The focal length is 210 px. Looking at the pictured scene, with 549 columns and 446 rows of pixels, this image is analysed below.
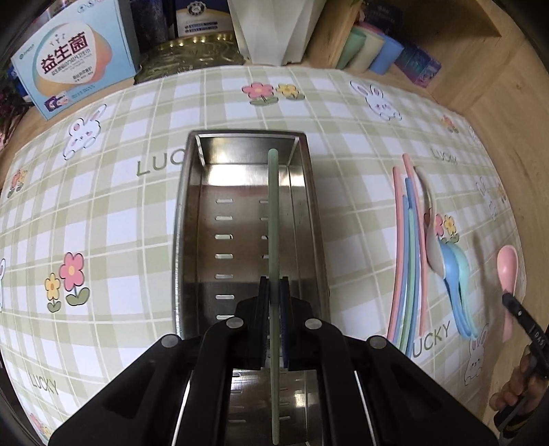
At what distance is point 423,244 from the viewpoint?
0.636 ft

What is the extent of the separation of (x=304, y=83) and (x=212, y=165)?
7.72 inches

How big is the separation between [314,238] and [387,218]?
0.371 ft

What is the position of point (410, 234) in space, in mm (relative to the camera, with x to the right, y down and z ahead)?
(150, 7, 196)

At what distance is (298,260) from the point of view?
168 millimetres

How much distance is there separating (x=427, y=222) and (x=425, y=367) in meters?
0.173

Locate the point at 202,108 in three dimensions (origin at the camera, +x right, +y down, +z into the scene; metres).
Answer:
(-0.084, -0.141, 0.212)

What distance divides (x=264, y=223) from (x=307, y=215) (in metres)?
0.043

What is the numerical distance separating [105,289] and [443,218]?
0.392 m

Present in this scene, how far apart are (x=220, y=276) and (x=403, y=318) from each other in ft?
0.582

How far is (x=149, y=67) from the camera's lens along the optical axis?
0.893 ft

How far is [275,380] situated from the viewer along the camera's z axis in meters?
0.116

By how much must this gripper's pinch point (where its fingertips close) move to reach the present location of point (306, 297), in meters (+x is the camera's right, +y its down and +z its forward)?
(0.025, 0.016, 0.016)

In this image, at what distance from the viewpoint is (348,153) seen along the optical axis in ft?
0.717

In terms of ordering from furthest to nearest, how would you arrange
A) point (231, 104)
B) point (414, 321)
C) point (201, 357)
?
point (231, 104)
point (414, 321)
point (201, 357)

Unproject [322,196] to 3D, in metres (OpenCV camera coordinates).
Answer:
(0.047, -0.030, 0.194)

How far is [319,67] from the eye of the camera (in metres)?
0.302

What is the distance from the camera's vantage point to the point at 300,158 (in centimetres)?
15.8

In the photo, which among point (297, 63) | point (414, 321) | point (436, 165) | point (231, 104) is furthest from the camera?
point (297, 63)

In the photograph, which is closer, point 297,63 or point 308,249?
point 308,249

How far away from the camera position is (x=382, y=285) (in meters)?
0.174

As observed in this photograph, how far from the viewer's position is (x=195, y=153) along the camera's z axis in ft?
0.500

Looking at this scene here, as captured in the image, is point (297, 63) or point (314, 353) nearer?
point (314, 353)

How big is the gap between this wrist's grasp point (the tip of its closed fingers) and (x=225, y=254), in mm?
51

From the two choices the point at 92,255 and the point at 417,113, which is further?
the point at 417,113

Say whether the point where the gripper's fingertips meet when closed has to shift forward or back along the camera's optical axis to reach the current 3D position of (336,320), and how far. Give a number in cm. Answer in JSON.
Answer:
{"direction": "forward", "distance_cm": 2.8}

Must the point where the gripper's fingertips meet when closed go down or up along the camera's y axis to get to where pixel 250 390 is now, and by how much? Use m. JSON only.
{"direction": "down", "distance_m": 0.093}
